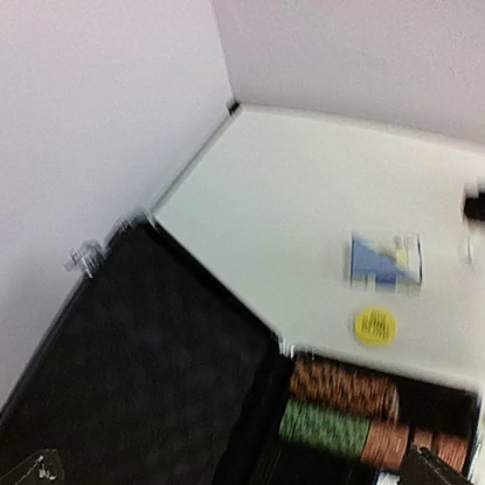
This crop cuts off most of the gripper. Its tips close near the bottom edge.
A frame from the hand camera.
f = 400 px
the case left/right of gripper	Left.
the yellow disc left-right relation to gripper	Right.
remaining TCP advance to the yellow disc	30.6 cm.
